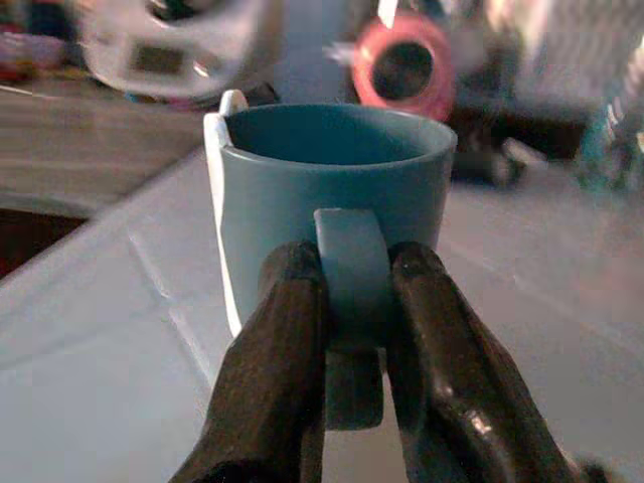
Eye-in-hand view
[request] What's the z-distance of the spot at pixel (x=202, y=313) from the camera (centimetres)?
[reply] Somewhere near 21.0 cm.
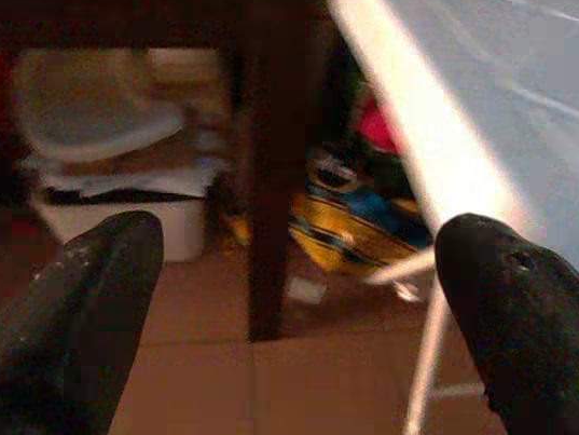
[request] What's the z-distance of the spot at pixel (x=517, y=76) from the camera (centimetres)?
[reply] Somewhere near 21.0 cm.
